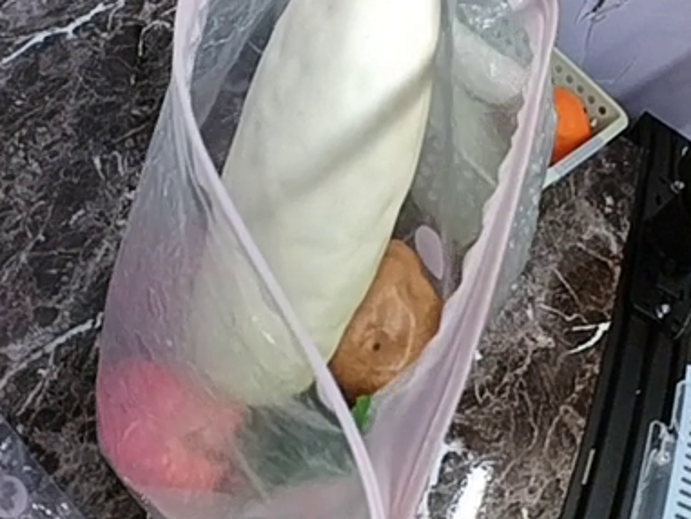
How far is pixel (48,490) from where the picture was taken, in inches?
~12.5 in.
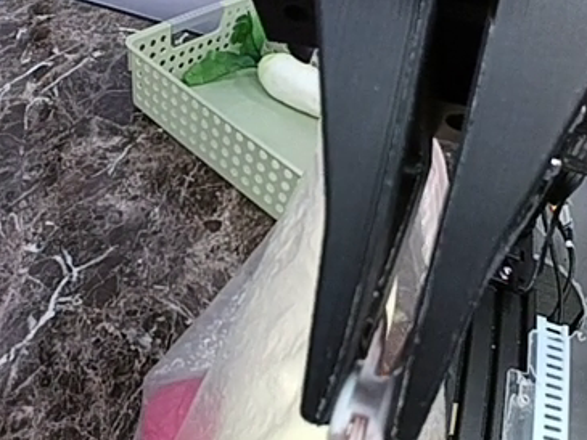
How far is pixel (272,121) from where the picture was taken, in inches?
~24.3 in.
